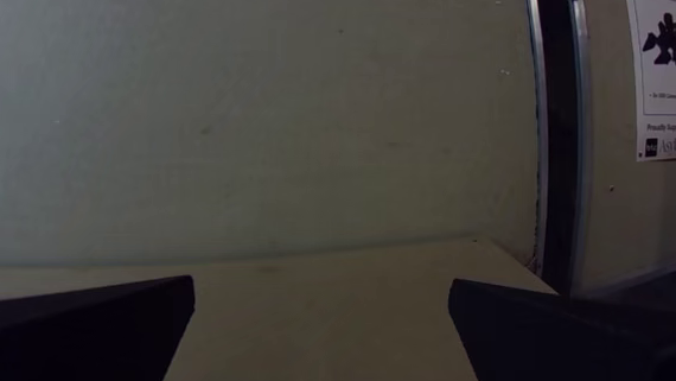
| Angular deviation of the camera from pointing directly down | 77° |
